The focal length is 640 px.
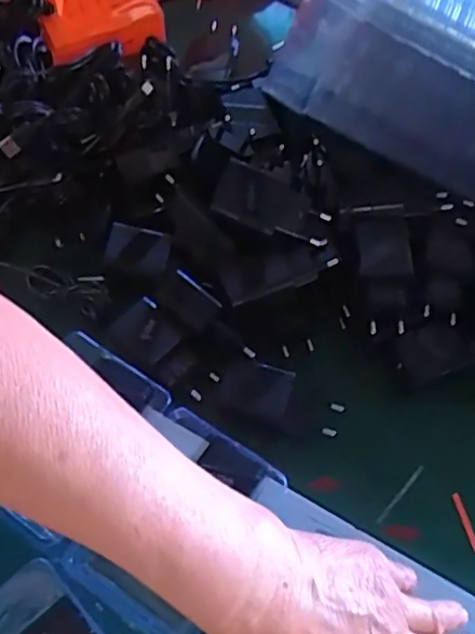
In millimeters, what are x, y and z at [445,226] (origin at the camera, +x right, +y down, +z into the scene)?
(147, -63, 465)

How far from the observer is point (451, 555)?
406 millimetres

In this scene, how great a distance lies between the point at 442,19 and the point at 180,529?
0.330m

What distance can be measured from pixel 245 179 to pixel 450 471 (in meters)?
0.240

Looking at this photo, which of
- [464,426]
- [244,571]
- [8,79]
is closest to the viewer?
[244,571]

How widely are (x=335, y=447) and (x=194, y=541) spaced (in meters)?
0.193

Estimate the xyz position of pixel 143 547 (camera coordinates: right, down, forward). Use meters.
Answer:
(-0.037, 0.090, 0.245)

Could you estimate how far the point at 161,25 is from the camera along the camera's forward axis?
1.804 feet

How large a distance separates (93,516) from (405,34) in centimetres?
33.6

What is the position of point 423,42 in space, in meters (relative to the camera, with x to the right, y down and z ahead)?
(0.113, -0.165, 0.407)

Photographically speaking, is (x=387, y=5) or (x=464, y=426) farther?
(x=464, y=426)

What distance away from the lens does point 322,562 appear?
0.288 metres

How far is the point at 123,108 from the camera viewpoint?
1.579 feet

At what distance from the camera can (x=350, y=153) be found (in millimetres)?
471

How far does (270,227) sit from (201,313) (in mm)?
75

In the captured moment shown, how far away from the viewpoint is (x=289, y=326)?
1.494 ft

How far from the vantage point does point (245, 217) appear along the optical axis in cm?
44.3

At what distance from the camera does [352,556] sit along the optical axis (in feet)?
0.984

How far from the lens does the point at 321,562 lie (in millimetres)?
288

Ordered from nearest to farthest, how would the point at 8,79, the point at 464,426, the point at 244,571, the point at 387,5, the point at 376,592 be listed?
the point at 244,571
the point at 376,592
the point at 387,5
the point at 464,426
the point at 8,79

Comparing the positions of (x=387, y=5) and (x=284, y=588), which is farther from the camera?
(x=387, y=5)

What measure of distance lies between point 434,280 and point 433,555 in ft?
0.597

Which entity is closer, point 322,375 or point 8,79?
point 322,375
